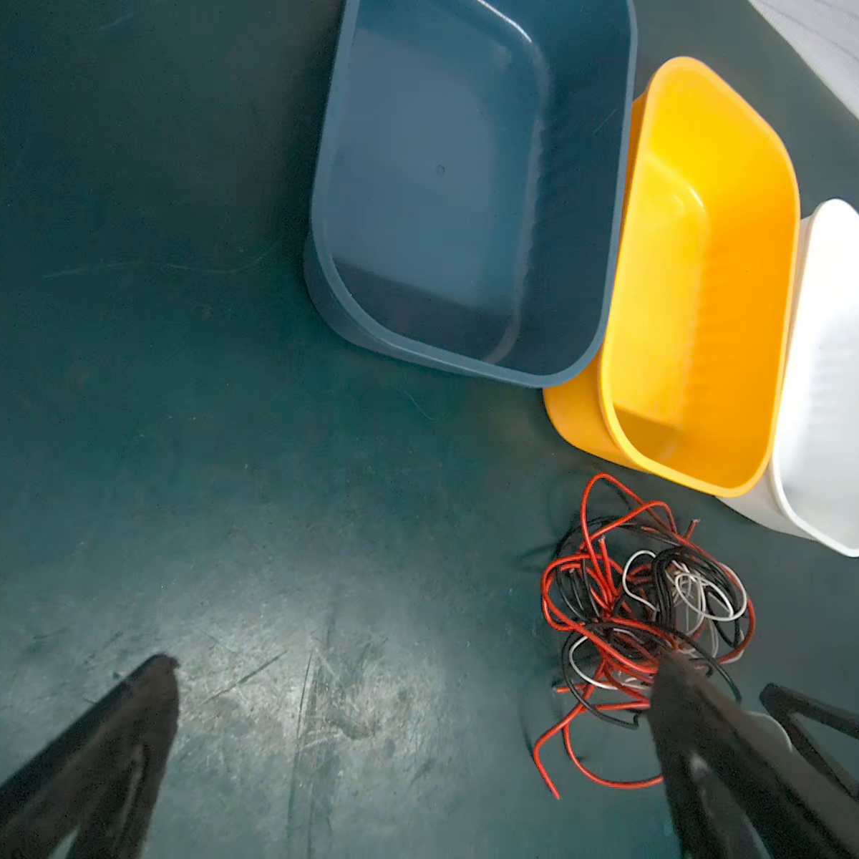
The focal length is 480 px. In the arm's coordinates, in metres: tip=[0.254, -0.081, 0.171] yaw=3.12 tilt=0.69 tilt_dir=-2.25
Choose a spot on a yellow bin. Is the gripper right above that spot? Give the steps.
Yellow bin: pixel (670, 406)
Spot straight below the gripper: (267, 542)
Error right in the image ≈ 0.299 m
Error up in the image ≈ 0.072 m
Image right, in the arm's axes = (cos(yaw), sin(yaw)) = (cos(3.12), sin(3.12)) = (-1.000, 0.022)
Image up, in the arm's axes = (-sin(yaw), cos(yaw)) = (-0.022, -1.000)
Move = error right × image right + error up × image up = 0.299 × (-1.000, 0.022) + 0.072 × (-0.022, -1.000) = (-0.301, -0.065) m
Goal = tip + move = (0.254, -0.081) + (-0.301, -0.065) = (-0.047, -0.146) m
Distance to move = √((-0.301)² + (-0.065)²) = 0.308 m
Lined up (within 0.02 m)? 0.308 ≥ 0.02, so no
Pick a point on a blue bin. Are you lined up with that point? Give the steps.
Blue bin: pixel (474, 144)
Spot straight below the gripper: (267, 542)
Error right in the image ≈ 0.119 m
Error up in the image ≈ 0.219 m
Image right, in the arm's axes = (cos(yaw), sin(yaw)) = (cos(3.12), sin(3.12)) = (-1.000, 0.022)
Image up, in the arm's axes = (-sin(yaw), cos(yaw)) = (-0.022, -1.000)
Move = error right × image right + error up × image up = 0.119 × (-1.000, 0.022) + 0.219 × (-0.022, -1.000) = (-0.124, -0.216) m
Goal = tip + move = (0.254, -0.081) + (-0.124, -0.216) = (0.130, -0.297) m
Distance to move = √((-0.124)² + (-0.216)²) = 0.249 m
Lined up (within 0.02 m)? 0.249 ≥ 0.02, so no
